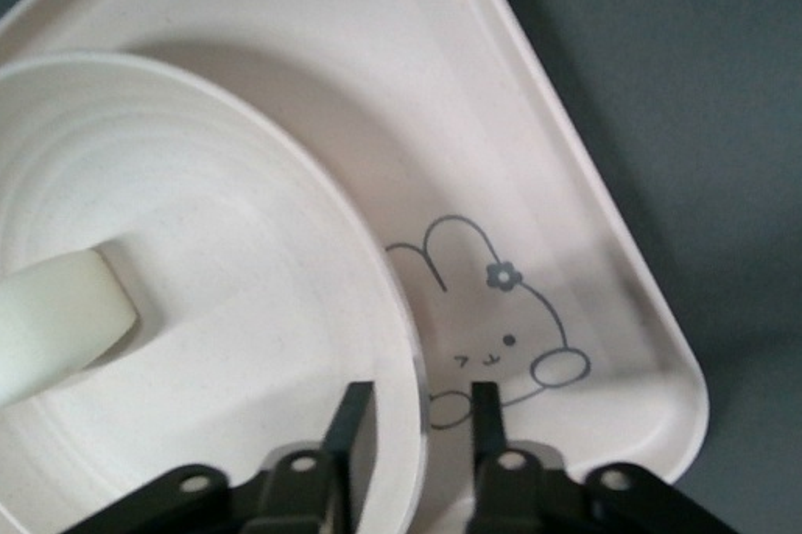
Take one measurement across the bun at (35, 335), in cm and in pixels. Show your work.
True span: about 3.8 cm
Edges: (6, 277), (58, 381)
Apparent span = sqrt((58 - 6)^2 + (381 - 277)^2) = 116 px
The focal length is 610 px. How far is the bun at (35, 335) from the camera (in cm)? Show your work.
Distance = focal length * true span / apparent span = 610 * 3.8 / 116 = 20.0 cm
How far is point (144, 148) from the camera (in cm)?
19.7
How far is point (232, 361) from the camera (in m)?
0.211
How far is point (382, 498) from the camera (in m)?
0.196
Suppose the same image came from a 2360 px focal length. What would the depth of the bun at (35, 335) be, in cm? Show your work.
Distance = focal length * true span / apparent span = 2360 * 3.8 / 116 = 77.3 cm
